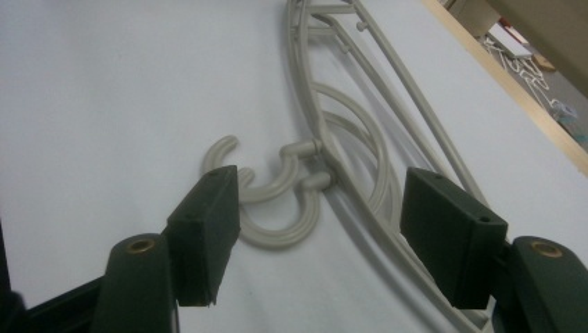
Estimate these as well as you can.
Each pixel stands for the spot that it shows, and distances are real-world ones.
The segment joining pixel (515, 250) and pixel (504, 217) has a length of 25.1 cm.
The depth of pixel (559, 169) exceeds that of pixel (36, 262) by 17.7 cm.
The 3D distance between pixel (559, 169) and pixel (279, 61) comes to 32.8 cm.
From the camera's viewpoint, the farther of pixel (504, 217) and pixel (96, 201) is pixel (504, 217).
